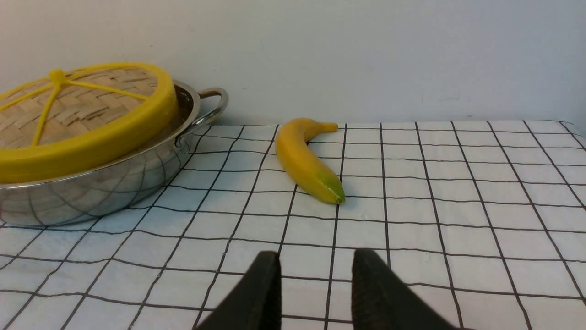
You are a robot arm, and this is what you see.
what's the real distance the surface at (306, 143) to the surface at (75, 89)
Answer: distance from the surface at (306, 143) to the surface at (75, 89) is roughly 10.6 in
So how far away from us is the surface at (306, 143) in this picture?
Answer: The surface at (306, 143) has a depth from the camera of 21.3 in.
is the surface at (502, 68) further away than 40 in from cam
(Y/N)
Answer: N.
Give me the range from the camera to the surface at (88, 100).
Answer: The surface at (88, 100) has a depth from the camera of 16.9 in.
